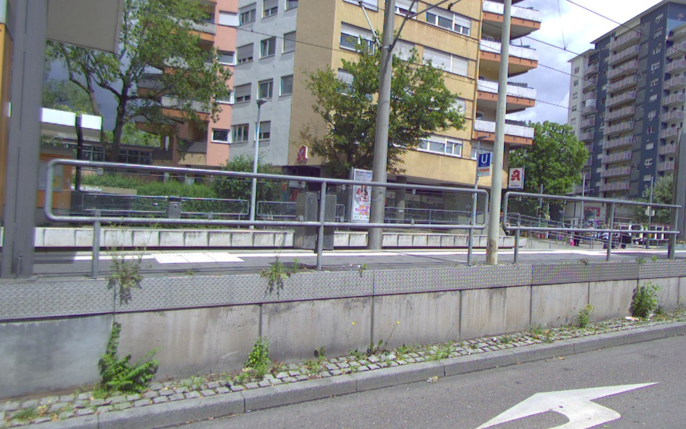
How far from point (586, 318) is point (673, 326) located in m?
1.39

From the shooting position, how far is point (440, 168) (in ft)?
108

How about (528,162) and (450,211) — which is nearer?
(450,211)

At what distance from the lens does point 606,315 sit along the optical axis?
6.82 meters

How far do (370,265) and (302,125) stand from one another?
2630 centimetres

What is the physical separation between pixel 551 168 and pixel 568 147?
104 inches

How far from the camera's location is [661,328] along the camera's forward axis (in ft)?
21.5

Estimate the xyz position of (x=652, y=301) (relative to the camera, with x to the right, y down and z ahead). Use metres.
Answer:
(5.04, 1.36, 7.43)

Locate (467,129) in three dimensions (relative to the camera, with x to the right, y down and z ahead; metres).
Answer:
(8.99, -5.86, 33.94)

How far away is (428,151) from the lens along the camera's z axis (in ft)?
107

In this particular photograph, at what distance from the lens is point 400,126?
26.2 metres

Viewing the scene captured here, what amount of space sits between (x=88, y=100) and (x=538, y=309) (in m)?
28.4

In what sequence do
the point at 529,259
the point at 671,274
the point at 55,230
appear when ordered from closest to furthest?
the point at 529,259
the point at 671,274
the point at 55,230

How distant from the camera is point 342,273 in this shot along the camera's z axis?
485 cm

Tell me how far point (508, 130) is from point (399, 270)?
3203cm

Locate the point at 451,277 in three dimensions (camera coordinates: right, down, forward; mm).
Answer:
(1263, 701, 5482)

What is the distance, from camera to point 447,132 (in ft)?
109

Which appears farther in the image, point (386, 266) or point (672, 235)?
point (672, 235)

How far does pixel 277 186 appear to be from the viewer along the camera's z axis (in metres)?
26.8

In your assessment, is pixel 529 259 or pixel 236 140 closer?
pixel 529 259

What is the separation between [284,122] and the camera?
31.8 metres

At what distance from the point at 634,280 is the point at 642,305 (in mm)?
374

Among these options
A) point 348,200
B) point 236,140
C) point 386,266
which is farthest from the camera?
point 236,140
